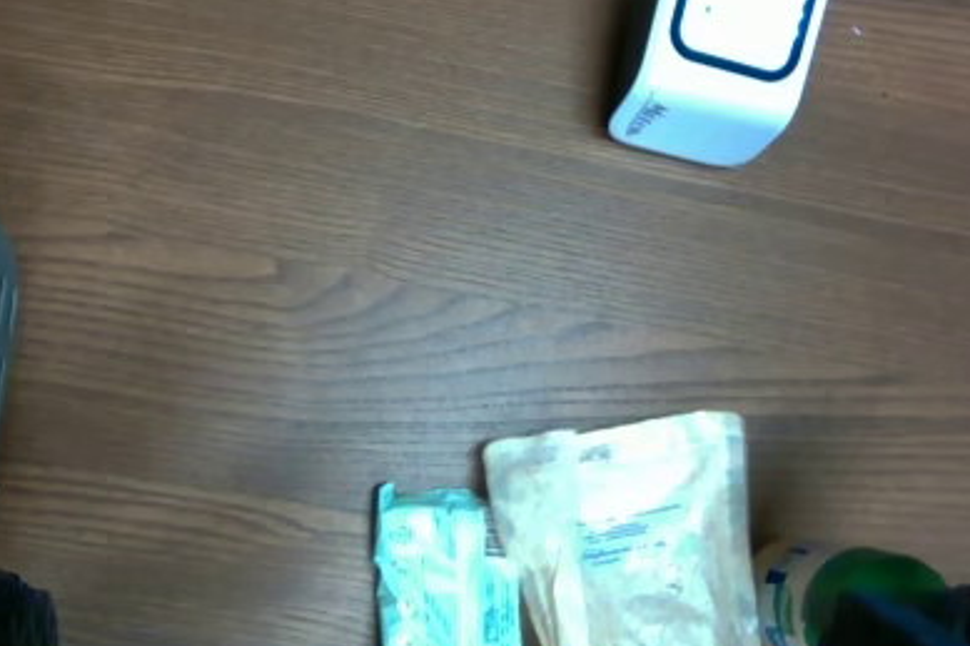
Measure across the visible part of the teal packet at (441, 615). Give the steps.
Real size ≈ 6.7 cm
Edge pixels: (379, 617), (516, 614)
Size in pixels = sqrt((516 - 379)^2 + (617 - 614)^2) = 137 px
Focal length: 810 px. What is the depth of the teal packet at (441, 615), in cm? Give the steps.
Depth = focal length * real size / size in pixels = 810 * 6.7 / 137 = 39.6 cm
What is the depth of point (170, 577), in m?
0.399
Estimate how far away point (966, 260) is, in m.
0.503
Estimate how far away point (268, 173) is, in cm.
43.7
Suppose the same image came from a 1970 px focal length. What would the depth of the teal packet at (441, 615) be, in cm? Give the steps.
Depth = focal length * real size / size in pixels = 1970 * 6.7 / 137 = 96.3 cm
